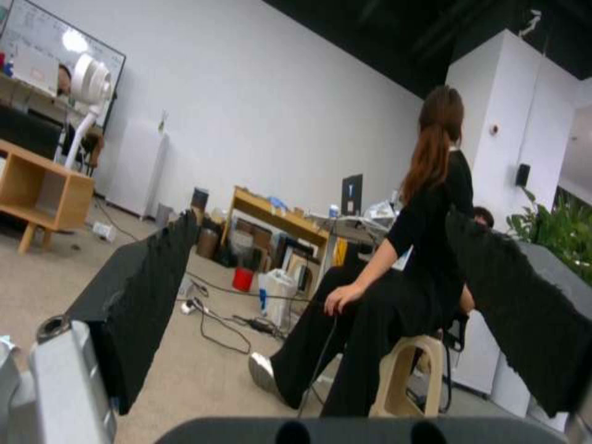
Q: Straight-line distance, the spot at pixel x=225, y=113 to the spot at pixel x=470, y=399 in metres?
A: approx. 4.36 meters
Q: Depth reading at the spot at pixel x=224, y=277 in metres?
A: approx. 3.17 meters
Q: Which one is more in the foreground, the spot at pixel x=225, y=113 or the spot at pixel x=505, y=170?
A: the spot at pixel x=505, y=170
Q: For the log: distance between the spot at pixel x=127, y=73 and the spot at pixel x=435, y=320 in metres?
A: approx. 5.03 meters
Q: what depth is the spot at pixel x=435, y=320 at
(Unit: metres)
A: approx. 1.19 meters
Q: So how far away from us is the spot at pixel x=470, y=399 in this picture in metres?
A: approx. 2.83 meters
